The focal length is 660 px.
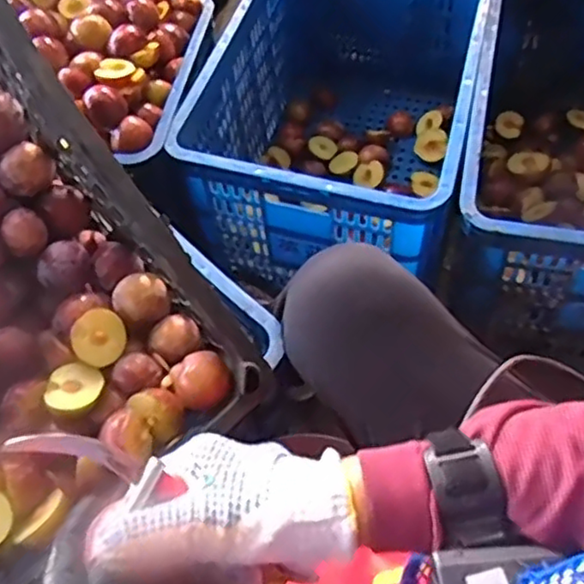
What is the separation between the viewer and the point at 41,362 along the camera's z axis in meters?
0.627

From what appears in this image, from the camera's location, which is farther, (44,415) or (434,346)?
(44,415)

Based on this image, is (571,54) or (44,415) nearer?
(44,415)

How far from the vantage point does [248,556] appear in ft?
1.161

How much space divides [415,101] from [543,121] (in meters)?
0.243

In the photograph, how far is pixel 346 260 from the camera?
527 mm

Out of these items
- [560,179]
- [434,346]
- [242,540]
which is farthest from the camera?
[560,179]

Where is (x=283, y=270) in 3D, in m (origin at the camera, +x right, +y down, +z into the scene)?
(-0.013, -0.034, 1.001)

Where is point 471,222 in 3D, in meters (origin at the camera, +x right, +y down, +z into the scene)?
(0.203, -0.080, 0.743)

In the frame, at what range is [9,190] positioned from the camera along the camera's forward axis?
0.623m

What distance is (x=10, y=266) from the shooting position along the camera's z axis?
622 millimetres

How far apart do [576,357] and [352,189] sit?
0.426 m

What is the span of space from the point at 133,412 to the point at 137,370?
0.041 metres

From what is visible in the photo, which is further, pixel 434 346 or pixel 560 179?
pixel 560 179

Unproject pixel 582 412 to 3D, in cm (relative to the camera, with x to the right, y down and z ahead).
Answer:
(16.3, 6.6, 37.7)

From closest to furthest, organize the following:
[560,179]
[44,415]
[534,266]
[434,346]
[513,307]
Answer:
[434,346] < [44,415] < [534,266] < [513,307] < [560,179]

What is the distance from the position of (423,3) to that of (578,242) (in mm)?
614

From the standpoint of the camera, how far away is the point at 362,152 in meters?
1.188

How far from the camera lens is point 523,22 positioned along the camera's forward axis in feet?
3.607

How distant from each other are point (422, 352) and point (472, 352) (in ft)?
0.131

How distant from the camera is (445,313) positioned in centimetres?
53.1

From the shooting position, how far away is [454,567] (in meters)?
0.346

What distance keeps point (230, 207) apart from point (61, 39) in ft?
1.070
